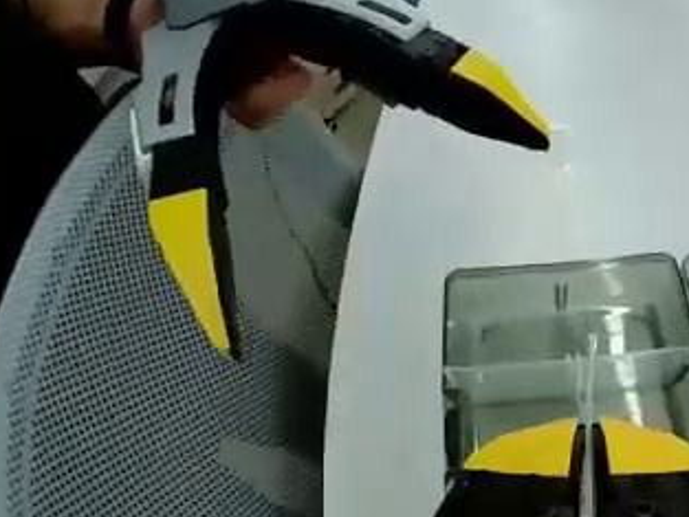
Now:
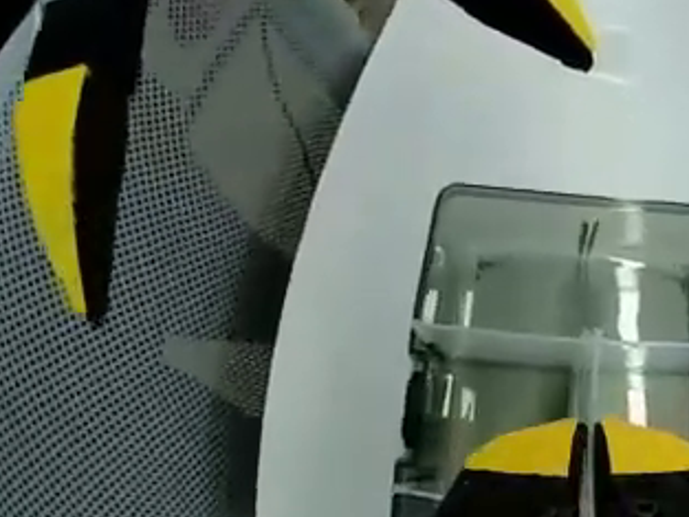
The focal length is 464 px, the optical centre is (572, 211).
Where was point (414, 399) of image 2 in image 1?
[451, 429]
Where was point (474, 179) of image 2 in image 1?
[469, 263]
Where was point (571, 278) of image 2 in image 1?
[553, 331]
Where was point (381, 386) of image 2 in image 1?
[419, 436]
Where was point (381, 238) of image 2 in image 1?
[400, 323]
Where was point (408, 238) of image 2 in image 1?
[422, 320]
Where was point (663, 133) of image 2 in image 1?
[611, 206]
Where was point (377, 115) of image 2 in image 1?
[378, 227]
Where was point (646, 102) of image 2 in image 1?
[593, 184]
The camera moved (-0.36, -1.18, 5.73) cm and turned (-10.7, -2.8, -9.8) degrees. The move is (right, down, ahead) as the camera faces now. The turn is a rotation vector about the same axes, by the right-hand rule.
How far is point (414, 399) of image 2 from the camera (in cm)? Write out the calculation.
Same point in image 1: (451, 429)
Lens distortion: too large to triangulate
Depth by eye ≈ 13.5 cm
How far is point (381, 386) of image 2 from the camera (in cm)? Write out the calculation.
Same point in image 1: (419, 436)
Lens distortion: too large to triangulate
Depth by eye ≈ 17.1 cm
